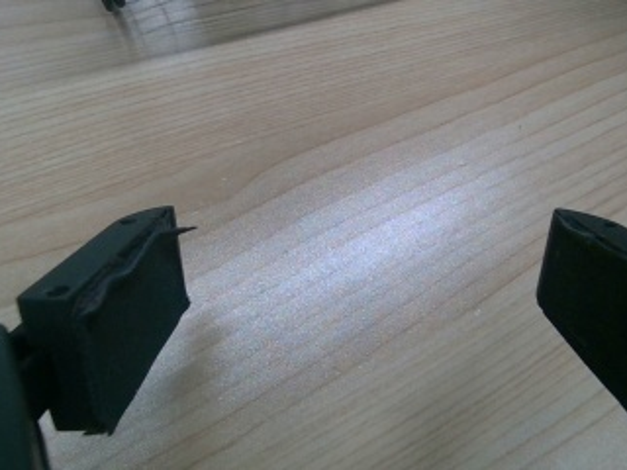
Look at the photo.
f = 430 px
Prompt: Between the point at 484,437 and the point at 575,190, which is nearer the lens?
Response: the point at 484,437

Prompt: Would you say the point at 324,222 or the point at 210,36 is farther from the camera?
Response: the point at 210,36

Prompt: depth of the point at 257,132
Response: around 16 cm

Prompt: Who is nearer to the camera, the point at 451,261 or the point at 578,132?
Response: the point at 451,261

Prompt: Please give distance of the point at 575,190 from the point at 210,36.
Response: around 16 cm

